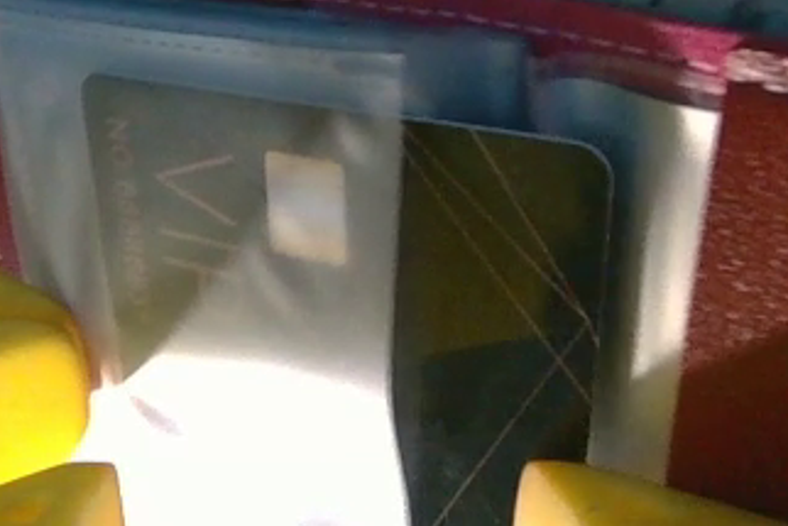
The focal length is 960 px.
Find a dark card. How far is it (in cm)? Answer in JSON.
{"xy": [502, 267], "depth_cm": 8.2}
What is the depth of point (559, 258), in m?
0.08
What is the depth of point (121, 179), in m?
0.10
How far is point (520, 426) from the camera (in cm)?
8.8
